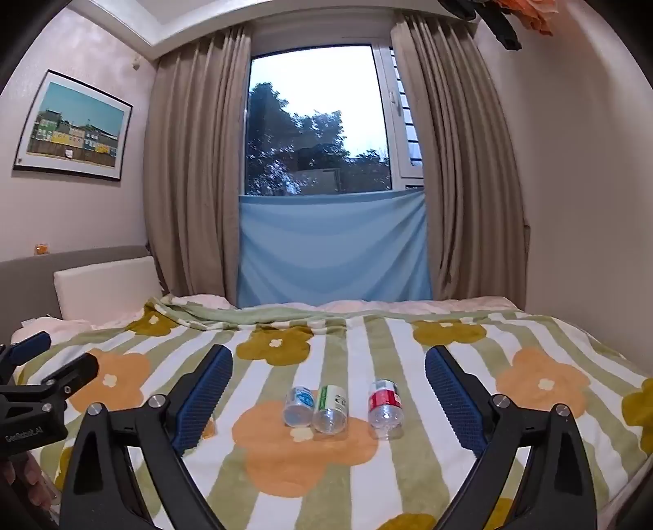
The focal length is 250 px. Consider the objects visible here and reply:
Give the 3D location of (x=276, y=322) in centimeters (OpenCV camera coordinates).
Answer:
(-17.8, 15.7, 85.6)

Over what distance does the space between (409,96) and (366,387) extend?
1228mm

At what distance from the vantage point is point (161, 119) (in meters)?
1.02

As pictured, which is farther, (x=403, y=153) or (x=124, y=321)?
(x=403, y=153)

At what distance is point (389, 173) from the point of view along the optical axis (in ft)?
3.98

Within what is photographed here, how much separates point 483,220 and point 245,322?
3.849ft

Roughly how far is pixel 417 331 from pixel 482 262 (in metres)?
0.70

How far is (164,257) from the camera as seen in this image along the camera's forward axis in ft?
3.67

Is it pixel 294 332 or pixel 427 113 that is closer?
pixel 294 332

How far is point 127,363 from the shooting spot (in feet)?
1.61

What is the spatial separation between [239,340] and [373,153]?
1.09m

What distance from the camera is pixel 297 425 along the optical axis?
402 mm

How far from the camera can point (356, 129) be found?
1.16 m

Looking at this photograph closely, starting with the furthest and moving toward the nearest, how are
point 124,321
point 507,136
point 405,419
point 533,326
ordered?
point 507,136
point 124,321
point 533,326
point 405,419

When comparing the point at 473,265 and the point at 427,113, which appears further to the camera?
the point at 473,265

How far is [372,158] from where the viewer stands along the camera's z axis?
119.7 centimetres

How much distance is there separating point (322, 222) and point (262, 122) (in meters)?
0.68

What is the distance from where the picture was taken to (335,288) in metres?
1.30

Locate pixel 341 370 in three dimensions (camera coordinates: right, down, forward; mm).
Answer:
(35, 237, 611)

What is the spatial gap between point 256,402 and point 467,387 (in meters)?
0.51

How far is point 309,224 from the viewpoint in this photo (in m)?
1.24

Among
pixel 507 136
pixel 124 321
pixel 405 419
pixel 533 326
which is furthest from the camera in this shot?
pixel 507 136

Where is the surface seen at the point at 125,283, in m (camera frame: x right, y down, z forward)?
(-0.899, 0.027, 0.851)
